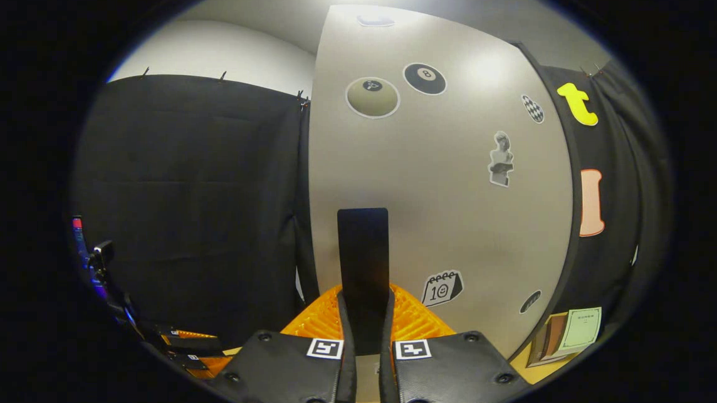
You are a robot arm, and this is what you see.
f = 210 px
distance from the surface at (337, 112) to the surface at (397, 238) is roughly one hundred twenty-three millimetres
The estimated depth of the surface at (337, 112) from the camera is one hundred forty-seven millimetres.
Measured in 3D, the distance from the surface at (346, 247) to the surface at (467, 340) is eighty-five millimetres.
